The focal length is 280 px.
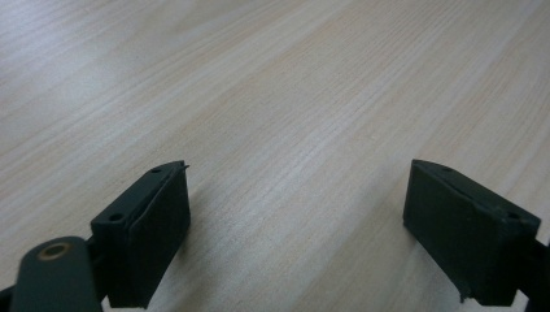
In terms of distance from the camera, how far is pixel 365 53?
14.6 centimetres

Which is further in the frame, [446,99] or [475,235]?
[446,99]

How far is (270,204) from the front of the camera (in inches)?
4.20

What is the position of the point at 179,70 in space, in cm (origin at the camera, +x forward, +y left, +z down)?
(13.9, 4.7, -4.2)

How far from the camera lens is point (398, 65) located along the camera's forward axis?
143 mm

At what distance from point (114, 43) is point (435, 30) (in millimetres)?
175

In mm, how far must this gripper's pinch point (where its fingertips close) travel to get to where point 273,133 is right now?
22

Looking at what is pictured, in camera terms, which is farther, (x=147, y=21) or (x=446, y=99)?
(x=147, y=21)

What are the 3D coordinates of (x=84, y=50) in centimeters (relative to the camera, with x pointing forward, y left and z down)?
(14.6, 9.9, -5.5)

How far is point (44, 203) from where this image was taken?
0.346 feet

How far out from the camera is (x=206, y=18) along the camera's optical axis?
0.521ft

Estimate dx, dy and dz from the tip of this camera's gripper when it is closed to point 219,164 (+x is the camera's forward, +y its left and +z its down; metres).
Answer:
(0.001, 0.032, -0.004)

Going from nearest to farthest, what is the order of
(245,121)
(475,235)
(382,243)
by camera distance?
(475,235)
(382,243)
(245,121)

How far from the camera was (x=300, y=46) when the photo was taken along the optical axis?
5.85 inches

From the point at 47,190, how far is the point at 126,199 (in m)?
0.068

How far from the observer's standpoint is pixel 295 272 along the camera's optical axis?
0.312ft

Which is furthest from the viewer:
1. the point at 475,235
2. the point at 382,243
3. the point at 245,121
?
the point at 245,121

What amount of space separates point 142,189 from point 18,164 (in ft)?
0.271

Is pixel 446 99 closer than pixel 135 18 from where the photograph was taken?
Yes

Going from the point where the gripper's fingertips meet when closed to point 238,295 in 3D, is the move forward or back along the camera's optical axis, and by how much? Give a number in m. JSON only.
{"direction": "back", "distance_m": 0.022}

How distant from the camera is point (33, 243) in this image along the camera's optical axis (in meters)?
0.098

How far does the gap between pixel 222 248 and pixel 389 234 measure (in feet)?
0.198

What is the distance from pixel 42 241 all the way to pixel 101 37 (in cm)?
10.8

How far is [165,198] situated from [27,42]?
145 mm

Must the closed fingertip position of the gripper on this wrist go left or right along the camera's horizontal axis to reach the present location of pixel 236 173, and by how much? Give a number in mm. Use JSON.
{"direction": "left", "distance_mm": 25}

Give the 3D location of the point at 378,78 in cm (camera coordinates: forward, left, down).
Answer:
(13.8, -5.1, -3.8)

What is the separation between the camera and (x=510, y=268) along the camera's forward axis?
0.057 meters
